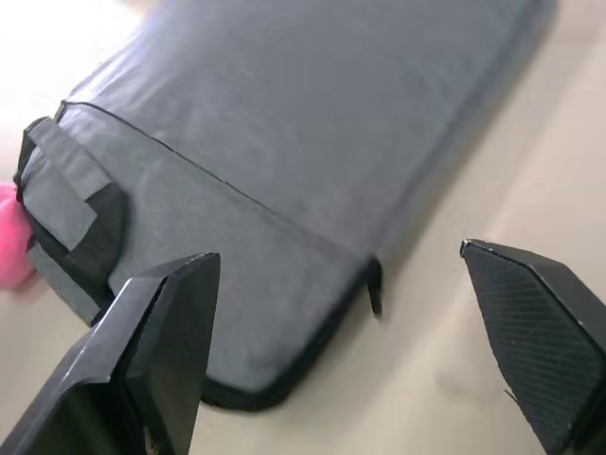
The point at (29,236) is how far from the camera? 26.9 cm.
The point at (389,353) is how far from the camera? 14.1 cm.
The point at (434,207) is how far from the camera? 16.2 cm.
The point at (62,250) is how far from the camera? 22.3 cm.
